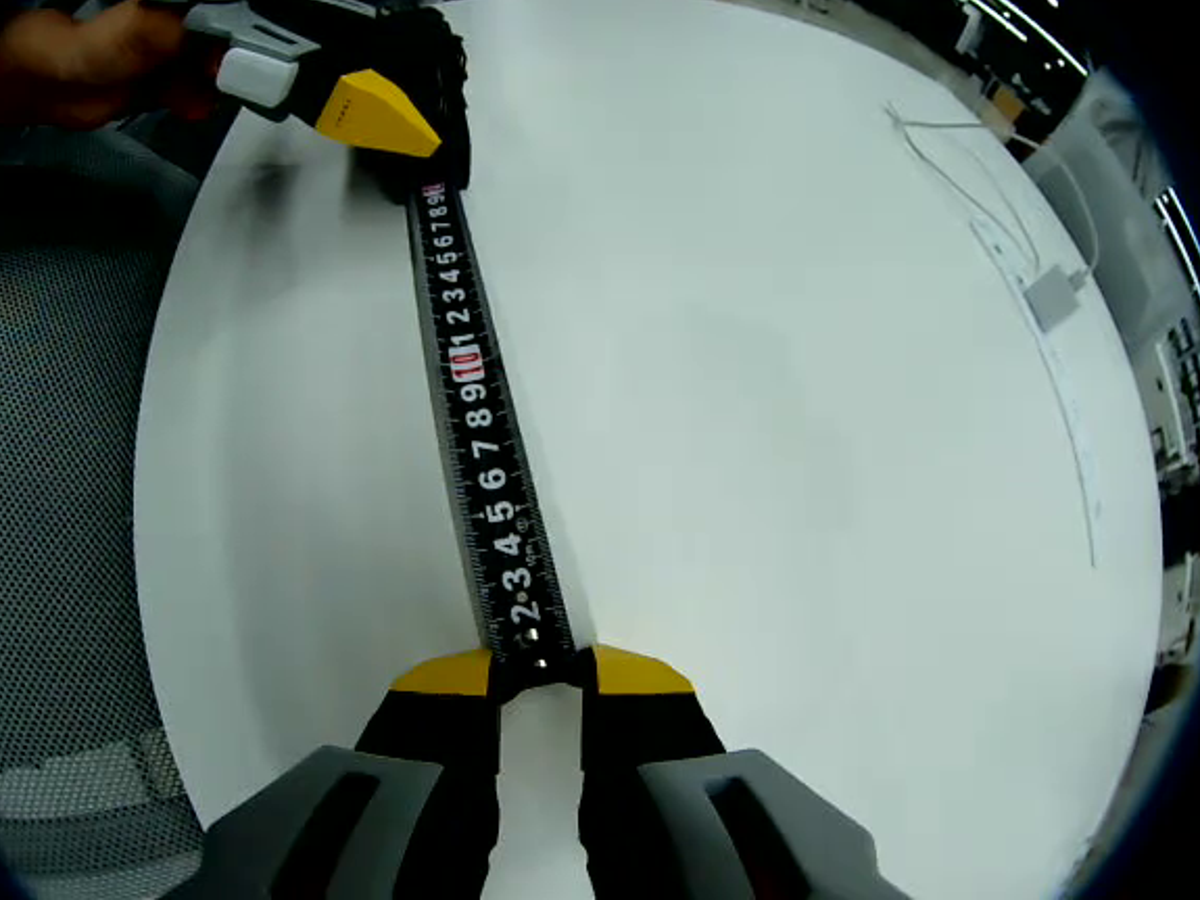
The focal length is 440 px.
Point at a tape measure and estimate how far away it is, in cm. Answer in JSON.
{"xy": [493, 502], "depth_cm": 11.9}
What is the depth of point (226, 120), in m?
0.239
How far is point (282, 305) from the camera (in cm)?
16.7
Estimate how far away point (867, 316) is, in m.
0.165
